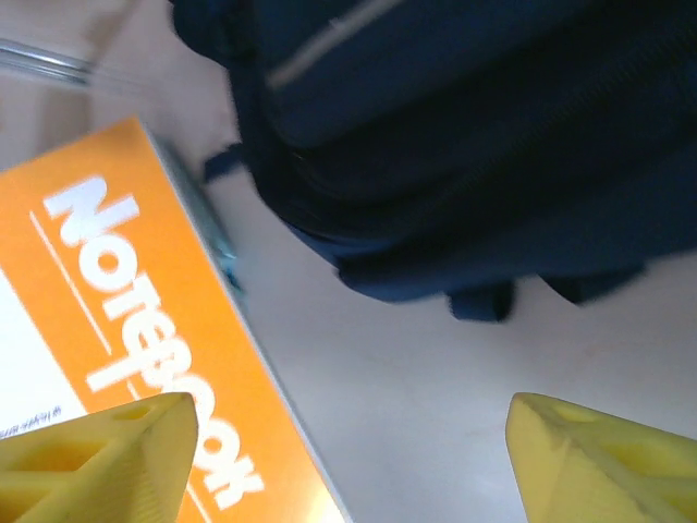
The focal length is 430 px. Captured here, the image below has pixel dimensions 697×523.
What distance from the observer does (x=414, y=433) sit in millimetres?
257

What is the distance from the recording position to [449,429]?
240mm

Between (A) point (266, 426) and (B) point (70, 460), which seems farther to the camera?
(A) point (266, 426)

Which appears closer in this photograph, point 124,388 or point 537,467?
point 537,467

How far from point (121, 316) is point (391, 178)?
11.9cm

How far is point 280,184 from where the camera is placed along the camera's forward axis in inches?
9.56

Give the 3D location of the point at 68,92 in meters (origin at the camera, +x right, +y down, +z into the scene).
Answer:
(-0.476, -0.290, 0.724)

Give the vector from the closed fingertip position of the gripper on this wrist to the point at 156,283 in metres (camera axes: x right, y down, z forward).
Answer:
(-0.064, -0.026, 0.047)

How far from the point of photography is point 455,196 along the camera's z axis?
160mm

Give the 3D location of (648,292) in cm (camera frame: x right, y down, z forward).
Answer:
(12.4, 1.3, 17.3)

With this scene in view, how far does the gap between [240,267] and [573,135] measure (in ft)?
1.00

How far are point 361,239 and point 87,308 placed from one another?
10.7 centimetres

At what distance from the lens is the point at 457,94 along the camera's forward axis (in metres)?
0.16

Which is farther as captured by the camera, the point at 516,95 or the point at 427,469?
the point at 427,469

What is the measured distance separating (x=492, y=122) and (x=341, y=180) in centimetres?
7.8

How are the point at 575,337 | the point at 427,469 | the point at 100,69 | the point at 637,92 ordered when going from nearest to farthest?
the point at 637,92, the point at 575,337, the point at 427,469, the point at 100,69

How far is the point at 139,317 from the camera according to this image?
14.2 centimetres

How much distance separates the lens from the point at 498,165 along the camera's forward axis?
15.0 centimetres

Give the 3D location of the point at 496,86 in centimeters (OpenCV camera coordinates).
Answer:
(5.3, -6.2, 15.0)

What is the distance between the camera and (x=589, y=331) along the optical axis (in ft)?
0.62

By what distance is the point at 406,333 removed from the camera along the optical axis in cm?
26.0

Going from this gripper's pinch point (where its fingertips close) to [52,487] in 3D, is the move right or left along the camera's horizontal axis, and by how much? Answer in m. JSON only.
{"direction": "left", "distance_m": 0.041}

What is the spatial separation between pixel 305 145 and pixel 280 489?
0.16 meters

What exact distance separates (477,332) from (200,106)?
14.01 inches

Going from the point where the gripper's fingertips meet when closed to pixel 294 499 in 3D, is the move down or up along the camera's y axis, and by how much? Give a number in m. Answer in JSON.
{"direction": "down", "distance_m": 0.053}

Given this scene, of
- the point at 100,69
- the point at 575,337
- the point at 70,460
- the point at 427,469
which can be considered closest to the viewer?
the point at 70,460

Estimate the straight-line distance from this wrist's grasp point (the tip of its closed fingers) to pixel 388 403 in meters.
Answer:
0.19
